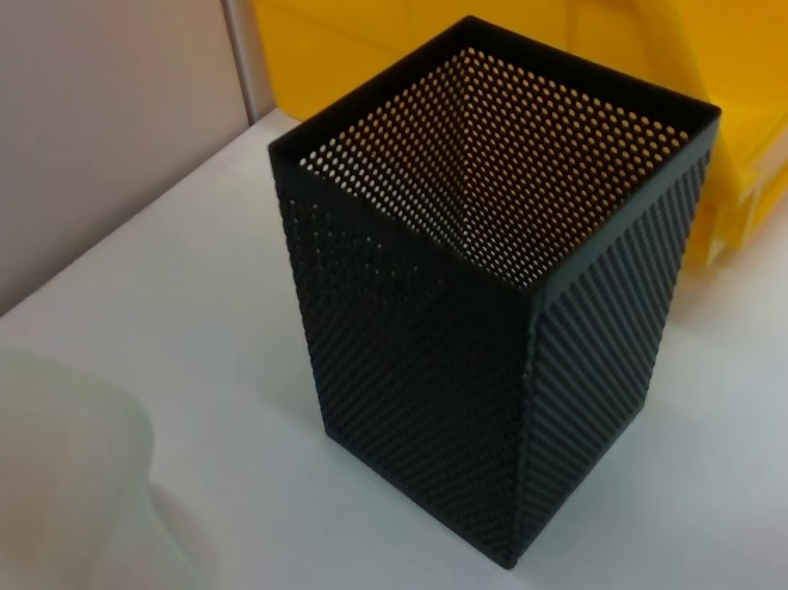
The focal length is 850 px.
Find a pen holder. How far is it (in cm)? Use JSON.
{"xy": [494, 304], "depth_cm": 15.9}
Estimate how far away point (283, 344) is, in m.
0.291
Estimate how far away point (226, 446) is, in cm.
26.4
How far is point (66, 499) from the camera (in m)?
0.215
